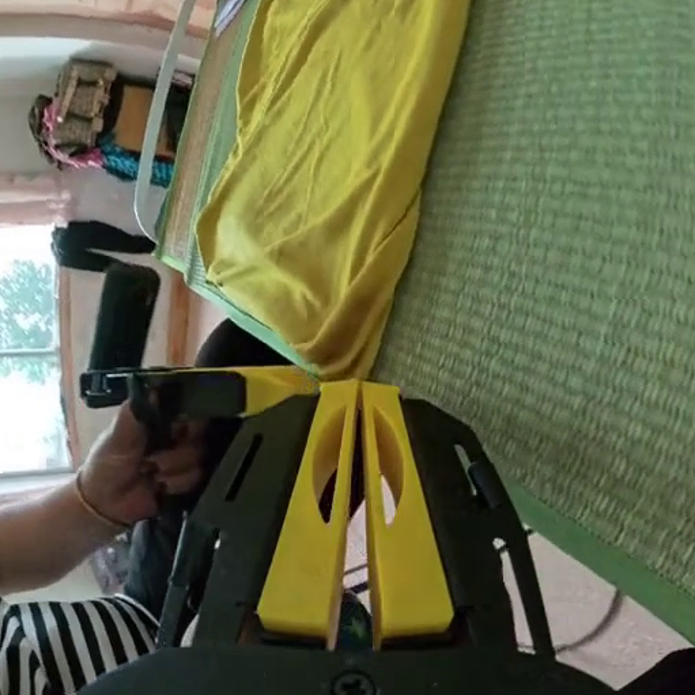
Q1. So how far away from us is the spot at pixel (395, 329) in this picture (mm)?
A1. 231

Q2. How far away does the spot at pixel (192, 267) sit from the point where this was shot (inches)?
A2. 23.4

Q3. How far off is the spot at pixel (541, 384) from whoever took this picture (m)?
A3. 0.154

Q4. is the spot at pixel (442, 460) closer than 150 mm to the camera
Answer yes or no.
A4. yes

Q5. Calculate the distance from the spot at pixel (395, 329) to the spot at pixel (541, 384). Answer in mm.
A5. 99

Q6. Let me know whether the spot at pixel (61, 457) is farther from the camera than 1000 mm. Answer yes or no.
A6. yes

